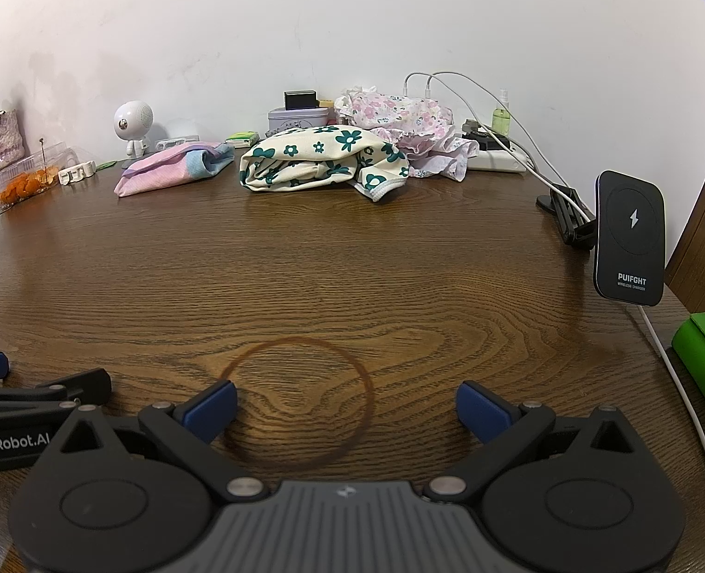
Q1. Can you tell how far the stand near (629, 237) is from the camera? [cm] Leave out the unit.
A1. 17.9

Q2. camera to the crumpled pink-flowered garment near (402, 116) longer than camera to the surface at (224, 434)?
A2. yes

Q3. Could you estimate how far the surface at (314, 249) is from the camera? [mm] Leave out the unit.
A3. 270

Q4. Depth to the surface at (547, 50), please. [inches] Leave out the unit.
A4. 19.4

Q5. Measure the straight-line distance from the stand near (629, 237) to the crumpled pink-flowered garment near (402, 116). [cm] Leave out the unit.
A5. 37.2

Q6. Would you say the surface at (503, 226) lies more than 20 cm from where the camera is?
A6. yes

